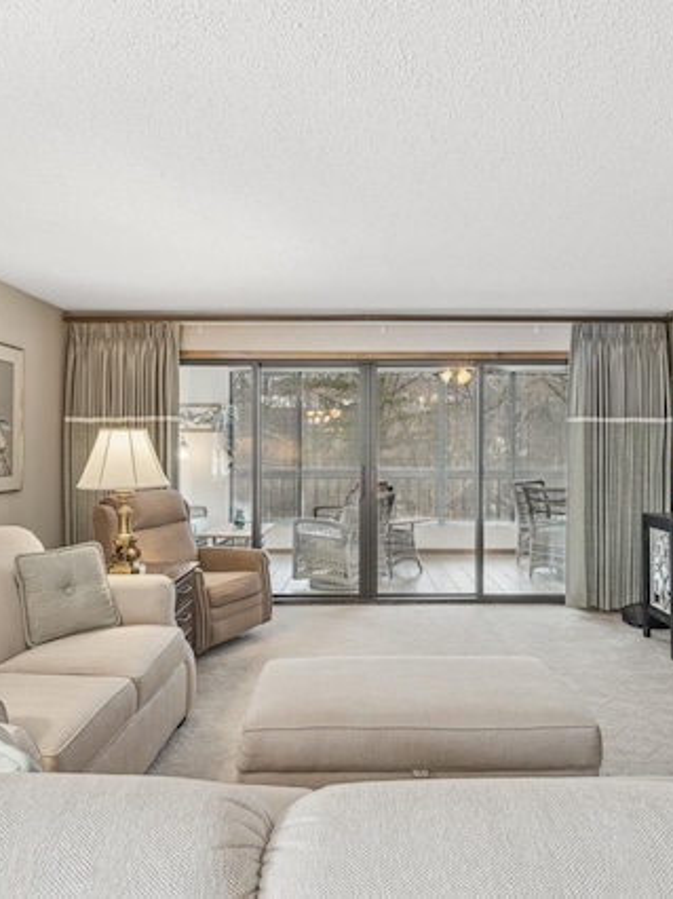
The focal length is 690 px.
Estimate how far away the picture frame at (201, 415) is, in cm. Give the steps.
Opposite edges: (178, 417), (224, 417)
True span ≈ 36.6 cm
Span in the image = 224 - 178 = 46 px
Depth = focal length × true span / span in the image = 690 × 36.6 / 46 = 549.0 cm
